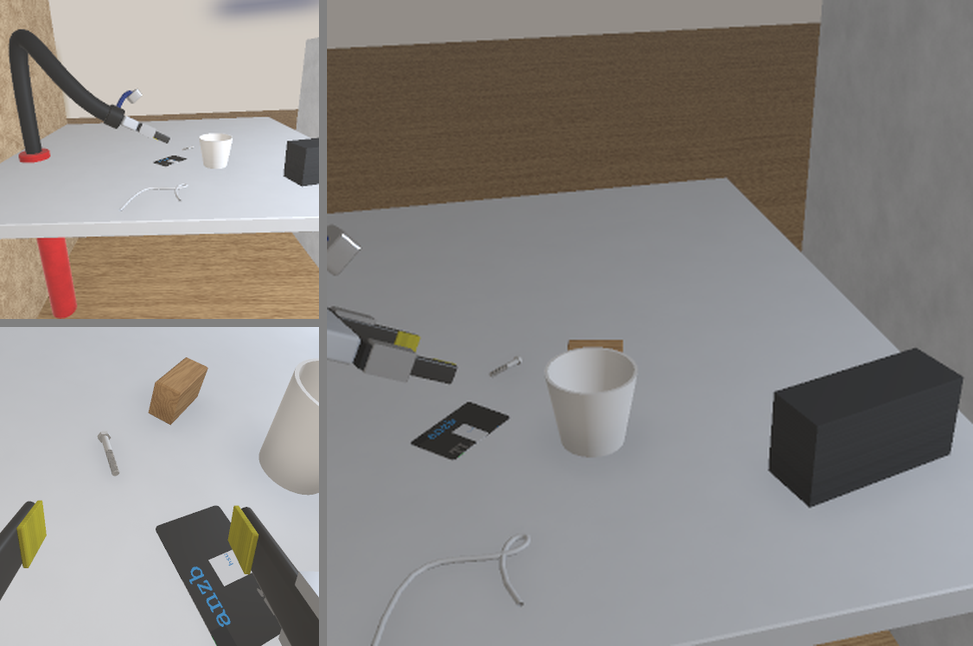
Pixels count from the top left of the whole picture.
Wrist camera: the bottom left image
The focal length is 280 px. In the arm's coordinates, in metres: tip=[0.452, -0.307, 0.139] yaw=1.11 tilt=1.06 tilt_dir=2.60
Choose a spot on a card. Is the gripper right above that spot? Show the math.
Card: pixel (218, 579)
Spot straight below the gripper: (125, 559)
Offset right in the picture ~ 0.057 m
Offset up in the picture ~ -0.009 m
Picture right, in the arm's axes = (cos(yaw), sin(yaw)) = (cos(1.11), sin(1.11)) = (0.445, 0.896)
Picture up, in the arm's axes = (-sin(yaw), cos(yaw)) = (-0.896, 0.445)
Move = offset right * picture right + offset up * picture up = 0.057 * (0.445, 0.896) + (-0.009) * (-0.896, 0.445) = (0.033, 0.047) m
Goal = tip + move = (0.452, -0.307) + (0.033, 0.047) = (0.485, -0.260) m
Distance to move = sqrt(0.033**2 + 0.047**2) = 0.057 m
Lined up (within 0.02 m)? 0.057 >= 0.02, so no
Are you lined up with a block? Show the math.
Block: pixel (176, 390)
Spot straight below the gripper: (125, 559)
Offset right in the picture ~ 0.032 m
Offset up in the picture ~ 0.133 m
Picture right, in the arm's axes = (cos(yaw), sin(yaw)) = (cos(1.11), sin(1.11)) = (0.445, 0.896)
Picture up, in the arm's axes = (-sin(yaw), cos(yaw)) = (-0.896, 0.445)
Move = offset right * picture right + offset up * picture up = 0.032 * (0.445, 0.896) + 0.133 * (-0.896, 0.445) = (-0.105, 0.088) m
Goal = tip + move = (0.452, -0.307) + (-0.105, 0.088) = (0.347, -0.219) m
Distance to move = sqrt((-0.105)**2 + 0.088**2) = 0.137 m
Lined up (within 0.02 m)? 0.137 >= 0.02, so no
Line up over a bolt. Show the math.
Bolt: pixel (108, 451)
Spot straight below the gripper: (125, 559)
Offset right in the picture ~ -0.018 m
Offset up in the picture ~ 0.081 m
Picture right, in the arm's axes = (cos(yaw), sin(yaw)) = (cos(1.11), sin(1.11)) = (0.445, 0.896)
Picture up, in the arm's axes = (-sin(yaw), cos(yaw)) = (-0.896, 0.445)
Move = offset right * picture right + offset up * picture up = -0.018 * (0.445, 0.896) + 0.081 * (-0.896, 0.445) = (-0.081, 0.020) m
Goal = tip + move = (0.452, -0.307) + (-0.081, 0.020) = (0.371, -0.287) m
Distance to move = sqrt((-0.081)**2 + 0.020**2) = 0.083 m
Lined up before moving (within 0.02 m)? 0.083 >= 0.02, so no
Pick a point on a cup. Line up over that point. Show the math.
Cup: pixel (311, 431)
Spot straight below the gripper: (125, 559)
Offset right in the picture ~ 0.111 m
Offset up in the picture ~ 0.072 m
Picture right, in the arm's axes = (cos(yaw), sin(yaw)) = (cos(1.11), sin(1.11)) = (0.445, 0.896)
Picture up, in the arm's axes = (-sin(yaw), cos(yaw)) = (-0.896, 0.445)
Move = offset right * picture right + offset up * picture up = 0.111 * (0.445, 0.896) + 0.072 * (-0.896, 0.445) = (-0.015, 0.131) m
Goal = tip + move = (0.452, -0.307) + (-0.015, 0.131) = (0.437, -0.176) m
Distance to move = sqrt((-0.015)**2 + 0.131**2) = 0.132 m
Lined up before moving (within 0.02 m)? 0.132 >= 0.02, so no
